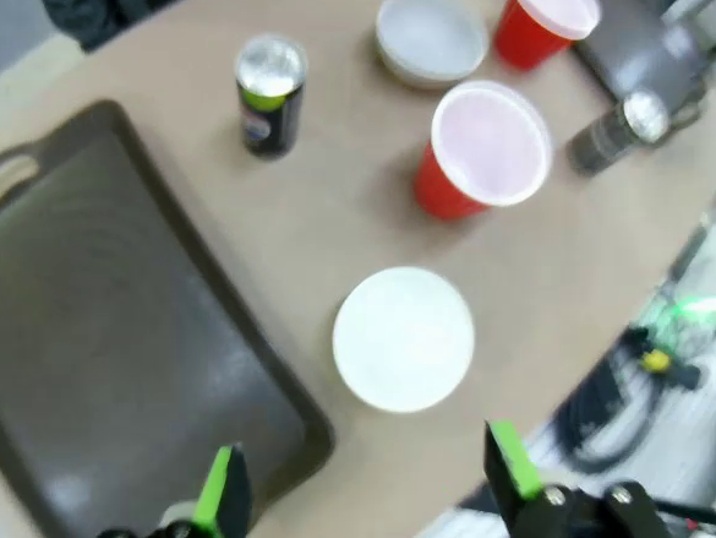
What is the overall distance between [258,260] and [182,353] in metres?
0.10

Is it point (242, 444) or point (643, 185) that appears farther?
point (643, 185)

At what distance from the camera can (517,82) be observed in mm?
455

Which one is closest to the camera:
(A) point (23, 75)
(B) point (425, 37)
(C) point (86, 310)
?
(C) point (86, 310)

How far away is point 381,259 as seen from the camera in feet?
1.33

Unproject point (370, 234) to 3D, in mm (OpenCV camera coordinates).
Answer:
(11, -32, 408)

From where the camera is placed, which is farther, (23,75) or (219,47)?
(23,75)

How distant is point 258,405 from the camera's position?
0.35m

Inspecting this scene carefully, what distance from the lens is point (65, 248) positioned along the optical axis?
0.32m

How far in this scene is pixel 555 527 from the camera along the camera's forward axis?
0.08 m

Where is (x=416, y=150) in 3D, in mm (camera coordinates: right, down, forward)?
(59, -118, 429)

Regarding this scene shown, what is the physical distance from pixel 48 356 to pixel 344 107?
355mm

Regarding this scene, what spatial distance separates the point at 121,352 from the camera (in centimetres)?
32.3

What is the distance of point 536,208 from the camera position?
440mm

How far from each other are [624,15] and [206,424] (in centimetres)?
73.7

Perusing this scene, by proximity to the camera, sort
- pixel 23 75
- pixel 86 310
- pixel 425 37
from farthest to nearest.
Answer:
pixel 23 75, pixel 425 37, pixel 86 310

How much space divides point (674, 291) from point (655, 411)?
246 millimetres

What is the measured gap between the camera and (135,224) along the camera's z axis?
0.34m

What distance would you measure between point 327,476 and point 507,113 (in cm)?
33.8

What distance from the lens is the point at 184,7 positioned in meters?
0.38

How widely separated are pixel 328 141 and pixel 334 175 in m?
0.04

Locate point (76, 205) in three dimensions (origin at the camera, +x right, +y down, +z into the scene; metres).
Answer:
(-0.241, -0.056, 0.326)

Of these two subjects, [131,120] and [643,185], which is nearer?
[131,120]
